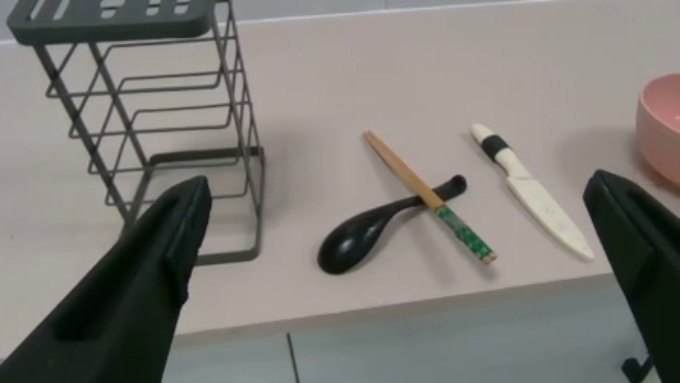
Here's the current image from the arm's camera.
Operator: In terms of depth, which comes first from the camera: the spot at x=382, y=329 or the spot at x=158, y=175?
Robot: The spot at x=382, y=329.
Operator: In terms of depth, which comes first from the camera: the spot at x=499, y=251 or the spot at x=257, y=110?
Robot: The spot at x=499, y=251.
Operator: In terms of depth, which comes first from the camera: the spot at x=40, y=137 or the spot at x=93, y=330?
Robot: The spot at x=93, y=330.
Operator: In this image, is the spot at x=487, y=120 over 900 mm away from the camera? Reply YES or NO.
Robot: NO.
Operator: How far are the spot at x=382, y=329 and the spot at x=40, y=137 from each other?
Robot: About 445 mm.
Operator: how far between the spot at x=257, y=110 and the spot at x=158, y=175
Robot: About 151 mm.
Operator: Not the pixel distance, the real one: how far is the spot at x=487, y=120 from the spot at x=93, y=330?
Robot: About 528 mm.
